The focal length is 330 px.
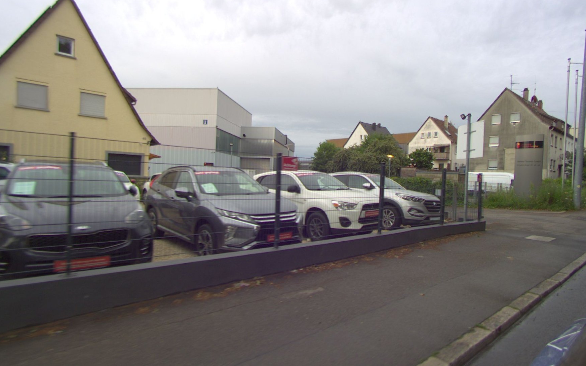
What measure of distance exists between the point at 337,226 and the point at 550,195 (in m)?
15.9

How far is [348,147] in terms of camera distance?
73.7 m

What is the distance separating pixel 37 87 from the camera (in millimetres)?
16447

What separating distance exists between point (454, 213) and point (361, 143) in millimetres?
45679

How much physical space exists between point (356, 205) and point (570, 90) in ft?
74.4

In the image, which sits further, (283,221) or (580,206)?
(580,206)

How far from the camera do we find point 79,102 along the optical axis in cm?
1757

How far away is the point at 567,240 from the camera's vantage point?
27.1 feet

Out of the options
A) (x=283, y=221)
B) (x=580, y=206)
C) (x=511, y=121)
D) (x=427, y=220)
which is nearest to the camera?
(x=283, y=221)

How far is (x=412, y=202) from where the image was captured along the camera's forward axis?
8652 mm

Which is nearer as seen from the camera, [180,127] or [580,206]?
[580,206]

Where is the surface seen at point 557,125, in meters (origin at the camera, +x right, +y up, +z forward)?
(30.24, 6.31, 38.39)

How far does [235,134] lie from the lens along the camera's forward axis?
50.4 m

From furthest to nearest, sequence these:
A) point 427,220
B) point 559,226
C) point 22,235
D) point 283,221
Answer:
1. point 559,226
2. point 427,220
3. point 283,221
4. point 22,235

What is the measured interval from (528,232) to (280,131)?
4960cm

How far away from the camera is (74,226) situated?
362cm

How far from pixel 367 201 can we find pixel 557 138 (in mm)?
44728

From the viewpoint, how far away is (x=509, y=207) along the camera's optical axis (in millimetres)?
17724

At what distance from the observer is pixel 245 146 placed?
53.2 meters

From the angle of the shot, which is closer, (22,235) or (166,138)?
(22,235)

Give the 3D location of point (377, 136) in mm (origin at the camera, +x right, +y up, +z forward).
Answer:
(14220, 7483, 56461)

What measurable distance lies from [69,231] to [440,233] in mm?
7223

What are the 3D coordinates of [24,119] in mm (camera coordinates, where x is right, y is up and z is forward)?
(-13087, 2972, 16085)
